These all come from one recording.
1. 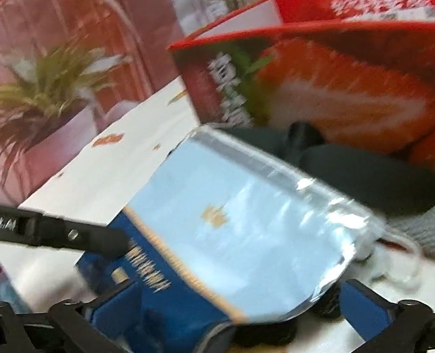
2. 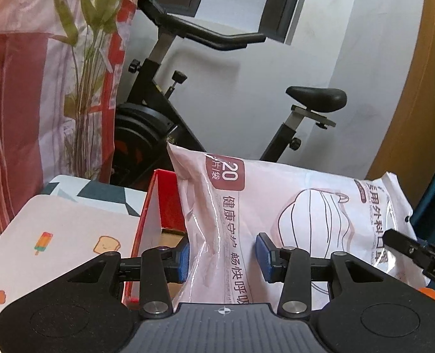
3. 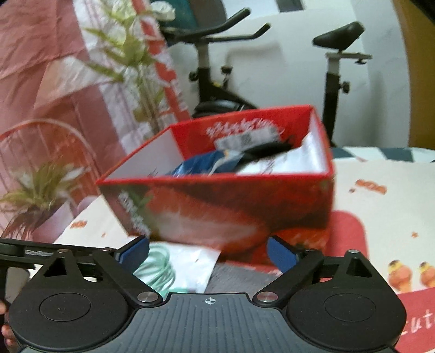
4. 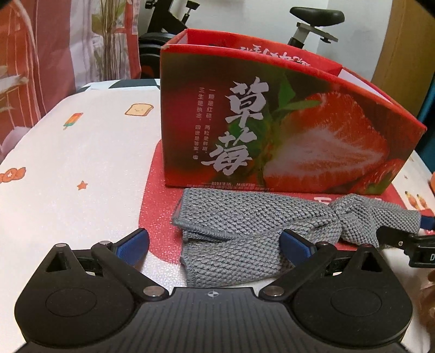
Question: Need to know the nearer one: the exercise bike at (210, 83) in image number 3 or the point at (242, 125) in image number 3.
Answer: the point at (242, 125) in image number 3

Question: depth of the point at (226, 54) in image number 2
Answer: roughly 102.0 centimeters

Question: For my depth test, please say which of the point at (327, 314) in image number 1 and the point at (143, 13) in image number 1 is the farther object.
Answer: the point at (143, 13) in image number 1

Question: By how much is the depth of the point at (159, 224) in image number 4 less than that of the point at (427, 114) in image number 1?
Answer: 3.5 centimeters

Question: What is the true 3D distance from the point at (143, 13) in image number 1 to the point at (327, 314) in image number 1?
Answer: roughly 60.5 centimeters

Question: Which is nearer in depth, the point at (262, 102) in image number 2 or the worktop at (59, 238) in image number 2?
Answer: the worktop at (59, 238) in image number 2

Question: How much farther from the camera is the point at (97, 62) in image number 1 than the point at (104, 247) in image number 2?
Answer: 18.8 centimeters

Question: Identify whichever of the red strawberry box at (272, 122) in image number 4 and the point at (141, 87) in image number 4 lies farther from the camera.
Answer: the point at (141, 87) in image number 4

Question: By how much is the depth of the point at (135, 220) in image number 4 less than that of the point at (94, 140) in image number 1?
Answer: 39.2 centimeters

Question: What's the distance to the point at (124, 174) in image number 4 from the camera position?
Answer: roughly 19.9 centimeters

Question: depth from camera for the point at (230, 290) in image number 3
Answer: roughly 18.5 centimeters

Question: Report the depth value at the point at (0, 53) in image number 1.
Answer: roughly 40.4 centimeters

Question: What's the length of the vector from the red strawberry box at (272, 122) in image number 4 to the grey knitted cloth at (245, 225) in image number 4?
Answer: roughly 8.1 centimeters

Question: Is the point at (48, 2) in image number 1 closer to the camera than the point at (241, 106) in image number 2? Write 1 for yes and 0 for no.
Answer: 1

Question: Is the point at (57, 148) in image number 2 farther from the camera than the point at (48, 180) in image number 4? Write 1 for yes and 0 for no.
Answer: 1

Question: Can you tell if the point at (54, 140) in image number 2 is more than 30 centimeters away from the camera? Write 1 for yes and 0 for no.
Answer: 1

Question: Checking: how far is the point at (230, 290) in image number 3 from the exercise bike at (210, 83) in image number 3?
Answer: roughly 91.8 centimeters

